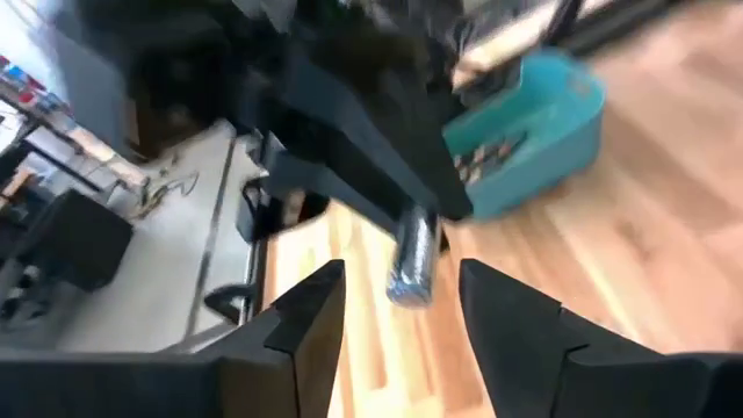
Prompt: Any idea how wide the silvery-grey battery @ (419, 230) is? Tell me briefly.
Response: The width across the silvery-grey battery @ (419, 230) works out to 1.3 centimeters.

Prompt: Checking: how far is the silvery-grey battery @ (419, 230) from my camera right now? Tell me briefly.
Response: From where the picture was taken, the silvery-grey battery @ (419, 230) is about 12.2 centimeters away.

